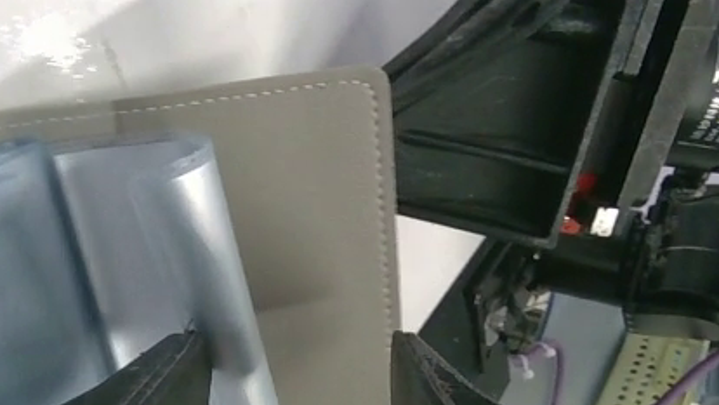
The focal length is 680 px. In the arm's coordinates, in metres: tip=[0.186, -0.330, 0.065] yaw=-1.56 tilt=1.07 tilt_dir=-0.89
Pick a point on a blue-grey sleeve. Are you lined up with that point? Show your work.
Blue-grey sleeve: pixel (212, 312)
Going straight down, the gripper lands at: (243, 320)
Offset right in the picture ~ -0.016 m
Offset up in the picture ~ 0.008 m
Picture right, in the arm's axes = (cos(yaw), sin(yaw)) = (cos(-1.56), sin(-1.56)) = (0.011, -1.000)
Picture up, in the arm's axes = (-sin(yaw), cos(yaw)) = (1.000, 0.011)
Move = offset right * picture right + offset up * picture up = -0.016 * (0.011, -1.000) + 0.008 * (1.000, 0.011) = (0.008, 0.016) m
Target = tip + move = (0.186, -0.330) + (0.008, 0.016) = (0.194, -0.314) m
Length of the move = sqrt(0.008**2 + 0.016**2) = 0.018 m
Lined up (within 0.02 m)? 0.018 < 0.02, so yes
